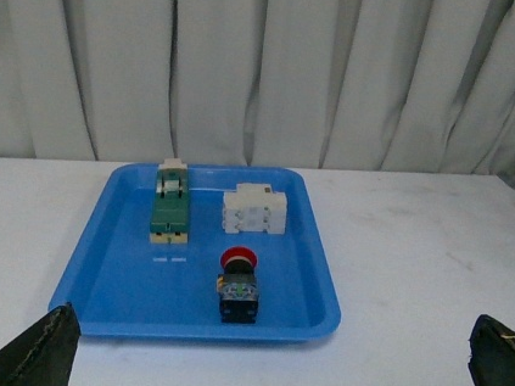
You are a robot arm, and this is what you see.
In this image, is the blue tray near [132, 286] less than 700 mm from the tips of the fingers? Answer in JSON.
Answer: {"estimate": true}
